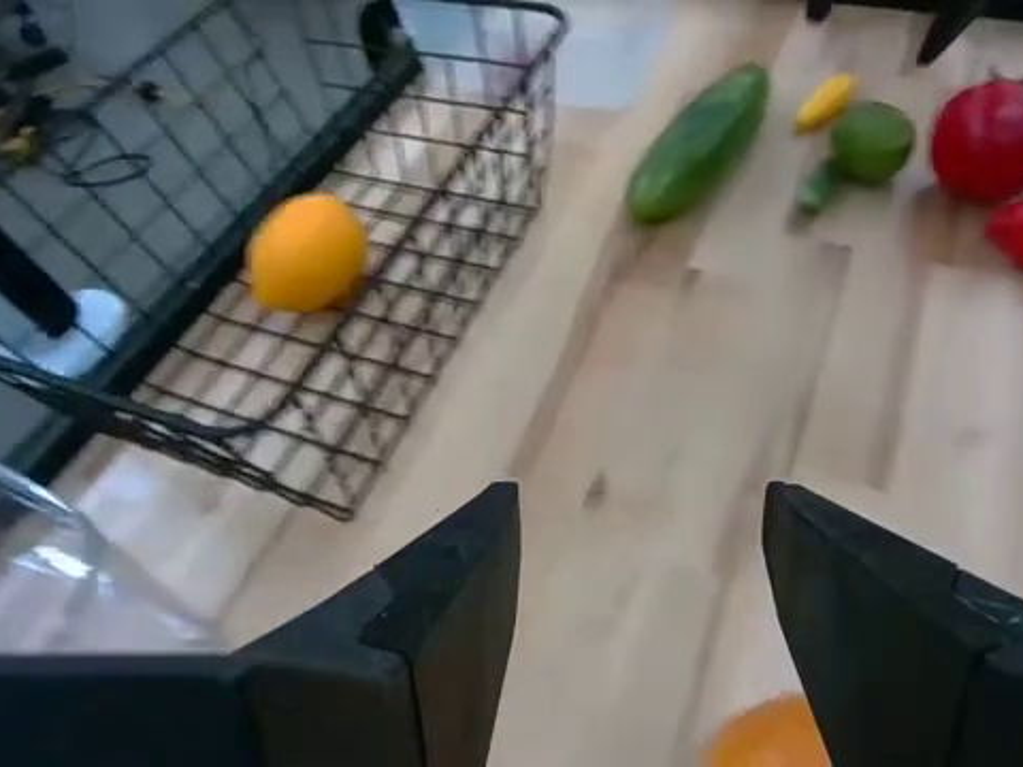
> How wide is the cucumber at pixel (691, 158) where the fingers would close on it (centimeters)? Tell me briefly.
It measures about 5.0 centimetres.
